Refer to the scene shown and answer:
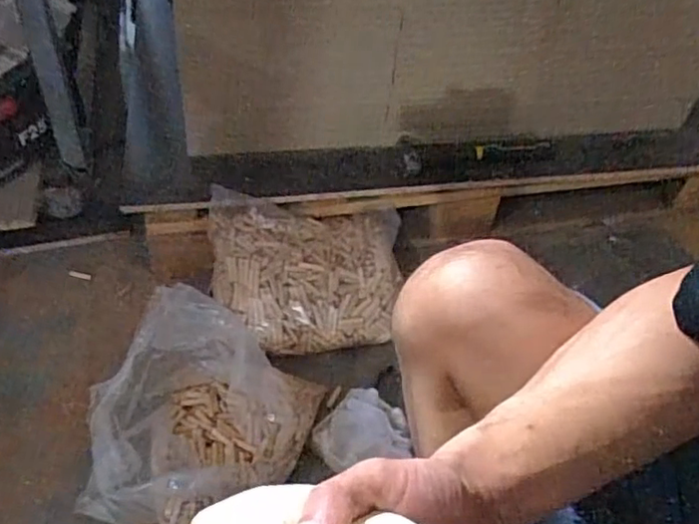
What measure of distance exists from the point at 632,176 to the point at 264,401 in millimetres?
775

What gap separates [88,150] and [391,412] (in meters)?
0.67

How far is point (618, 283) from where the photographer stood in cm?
126.2

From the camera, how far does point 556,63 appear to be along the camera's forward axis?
1.06 m

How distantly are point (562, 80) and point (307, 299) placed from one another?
608 mm

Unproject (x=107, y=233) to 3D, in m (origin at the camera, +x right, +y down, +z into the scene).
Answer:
(-0.444, -0.052, 1.085)

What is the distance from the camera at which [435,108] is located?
1074mm

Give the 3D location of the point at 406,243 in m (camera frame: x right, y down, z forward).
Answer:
(0.104, -0.034, 1.138)

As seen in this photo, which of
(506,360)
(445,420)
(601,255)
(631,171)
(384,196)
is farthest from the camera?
(601,255)

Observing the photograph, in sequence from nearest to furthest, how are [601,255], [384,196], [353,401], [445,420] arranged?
[445,420] < [353,401] < [384,196] < [601,255]

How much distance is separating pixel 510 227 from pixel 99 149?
75.3 cm

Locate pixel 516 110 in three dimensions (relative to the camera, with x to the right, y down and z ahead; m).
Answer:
(0.301, -0.276, 1.135)

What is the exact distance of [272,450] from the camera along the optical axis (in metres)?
0.77

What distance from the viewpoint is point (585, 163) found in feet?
3.60

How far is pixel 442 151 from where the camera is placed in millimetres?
1072

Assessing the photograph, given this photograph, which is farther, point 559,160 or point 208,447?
point 559,160

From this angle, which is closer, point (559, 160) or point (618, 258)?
point (559, 160)

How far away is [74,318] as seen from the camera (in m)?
0.99

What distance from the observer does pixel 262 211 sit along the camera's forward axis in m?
0.97

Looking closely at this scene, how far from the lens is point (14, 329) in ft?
3.13

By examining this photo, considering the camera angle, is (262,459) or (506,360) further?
(262,459)

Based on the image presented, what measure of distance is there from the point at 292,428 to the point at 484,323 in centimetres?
44.1

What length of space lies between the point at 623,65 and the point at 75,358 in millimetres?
1077
